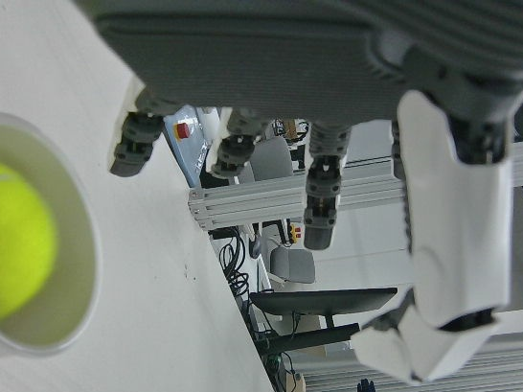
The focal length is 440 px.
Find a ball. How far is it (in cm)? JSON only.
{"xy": [3, 248], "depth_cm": 18.1}
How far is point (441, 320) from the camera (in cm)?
8.3
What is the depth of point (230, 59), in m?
0.081
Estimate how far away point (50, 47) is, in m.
0.366
